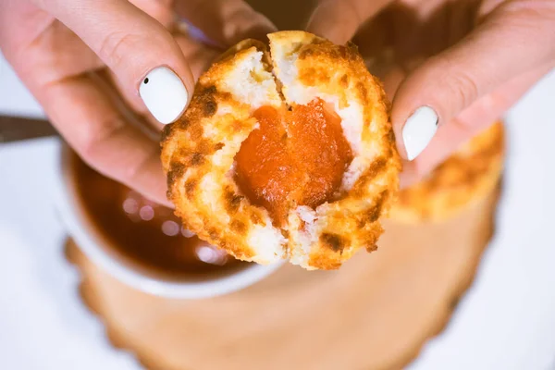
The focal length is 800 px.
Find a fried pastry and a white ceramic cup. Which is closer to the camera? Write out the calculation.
Fried pastry: at (284, 154), depth ≈ 22.1 cm
White ceramic cup: at (126, 268), depth ≈ 26.2 cm
Depths: 22.1 < 26.2
Closer: fried pastry
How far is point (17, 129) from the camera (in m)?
0.30
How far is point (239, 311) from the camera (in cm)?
30.5
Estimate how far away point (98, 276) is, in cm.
30.2
